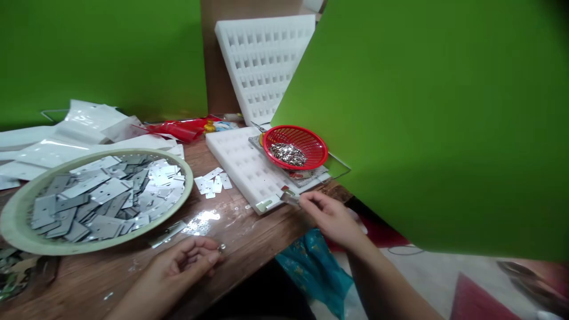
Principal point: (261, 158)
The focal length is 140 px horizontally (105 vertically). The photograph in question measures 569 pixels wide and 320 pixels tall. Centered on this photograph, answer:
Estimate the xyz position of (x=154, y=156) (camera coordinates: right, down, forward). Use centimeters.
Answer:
(-25.0, -0.7, 32.8)

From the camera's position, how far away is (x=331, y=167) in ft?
1.306

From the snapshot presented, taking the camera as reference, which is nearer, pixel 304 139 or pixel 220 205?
pixel 220 205

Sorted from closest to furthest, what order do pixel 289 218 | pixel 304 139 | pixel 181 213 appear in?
pixel 181 213 → pixel 289 218 → pixel 304 139

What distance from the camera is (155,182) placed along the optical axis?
0.925ft

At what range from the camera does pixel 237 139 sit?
0.452 metres

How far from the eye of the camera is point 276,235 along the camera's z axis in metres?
0.318

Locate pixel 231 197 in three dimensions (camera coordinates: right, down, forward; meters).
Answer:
(-0.077, 0.134, 0.365)

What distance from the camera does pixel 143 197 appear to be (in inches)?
10.11

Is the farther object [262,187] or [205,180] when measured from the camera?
[205,180]

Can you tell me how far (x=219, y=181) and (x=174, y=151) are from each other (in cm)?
17.1

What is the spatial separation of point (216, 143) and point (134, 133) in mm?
244

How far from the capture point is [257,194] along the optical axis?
0.323 meters

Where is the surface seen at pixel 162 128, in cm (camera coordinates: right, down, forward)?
(-30.5, -12.3, 43.3)

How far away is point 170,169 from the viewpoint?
308mm

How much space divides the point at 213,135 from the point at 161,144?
0.142 metres

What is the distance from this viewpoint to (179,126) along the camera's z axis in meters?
0.431

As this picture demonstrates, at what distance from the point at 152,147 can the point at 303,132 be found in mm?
412

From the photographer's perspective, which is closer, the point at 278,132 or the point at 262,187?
the point at 262,187

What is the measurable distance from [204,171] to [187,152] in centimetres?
10.6

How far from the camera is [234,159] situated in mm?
390

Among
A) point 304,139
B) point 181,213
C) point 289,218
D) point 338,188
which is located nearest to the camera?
point 181,213

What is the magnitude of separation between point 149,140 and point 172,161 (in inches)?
5.39
